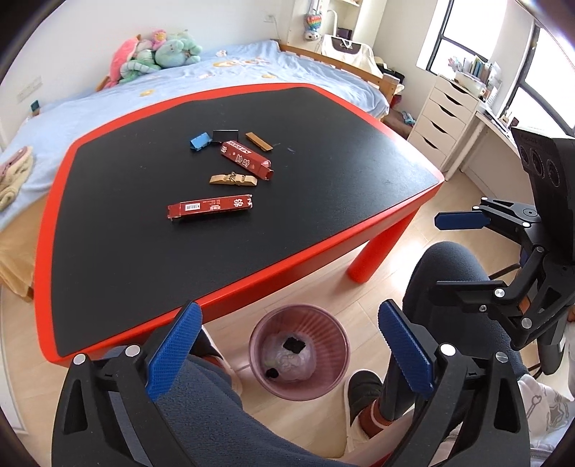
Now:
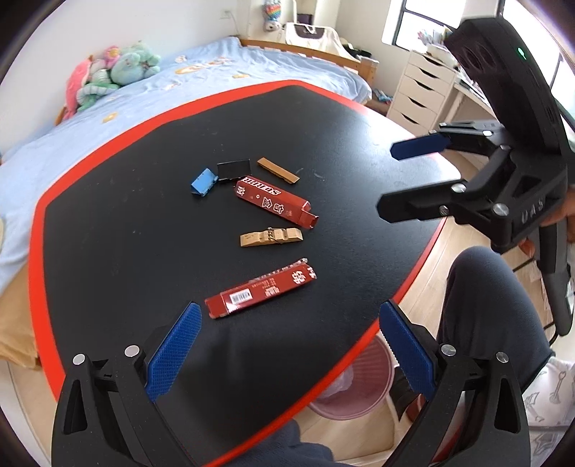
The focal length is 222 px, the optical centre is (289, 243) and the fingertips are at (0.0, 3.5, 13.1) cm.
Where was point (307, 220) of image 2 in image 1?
[264, 172]
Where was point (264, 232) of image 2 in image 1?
[228, 175]
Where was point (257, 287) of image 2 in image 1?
[206, 203]
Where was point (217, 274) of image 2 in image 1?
[185, 197]
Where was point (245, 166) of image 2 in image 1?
[234, 134]
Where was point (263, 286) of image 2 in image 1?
[210, 203]
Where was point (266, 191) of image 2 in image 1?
[241, 150]
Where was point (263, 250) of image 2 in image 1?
[224, 187]
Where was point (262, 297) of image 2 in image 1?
[206, 210]
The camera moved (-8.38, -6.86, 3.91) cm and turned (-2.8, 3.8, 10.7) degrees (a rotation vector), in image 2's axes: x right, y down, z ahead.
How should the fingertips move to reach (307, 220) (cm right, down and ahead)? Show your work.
Match in image 1: (264, 172)
Lens distortion: small
With the camera's turn undone = (264, 172) rotated by (2.8, -3.8, -10.7) degrees = (234, 166)
Disparity in x = 234 - 307 = -73 px
Pixels from centre = 234 - 289 = -55 px
Depth = (focal length * move right - pixels from centre * move ahead) / disparity = (222 * (-8.38) - (-55) * 3.91) / (-73) = (-1860.36 - (-215.05)) / (-73) = -1645.31 / (-73) = 22.5 cm
Right of the camera = (x - centre x) * depth / focal length = (307 - 289) * 22.5 / 222 = 1.8 cm
Down from the camera = (y - centre y) * depth / focal length = (220 - 243) * 22.5 / 222 = -2.3 cm
Offset = (right, down, depth) - fingertips = (1.8, -2.3, 22.5) - (0.0, 3.5, 13.1) = (1.8, -5.8, 9.4) cm
Is that point where the fingertips would close? no
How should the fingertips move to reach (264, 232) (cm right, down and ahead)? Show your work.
Match in image 1: (228, 175)
Lens distortion: too large to triangulate
Depth by eye ~ 20.7 cm
Right of the camera = (x - centre x) * depth / focal length = (264 - 289) * 20.7 / 222 = -2.3 cm
Down from the camera = (y - centre y) * depth / focal length = (232 - 243) * 20.7 / 222 = -1.0 cm
Offset = (right, down, depth) - fingertips = (-2.3, -1.0, 20.7) - (0.0, 3.5, 13.1) = (-2.3, -4.5, 7.6) cm
Is that point where the fingertips would close? no
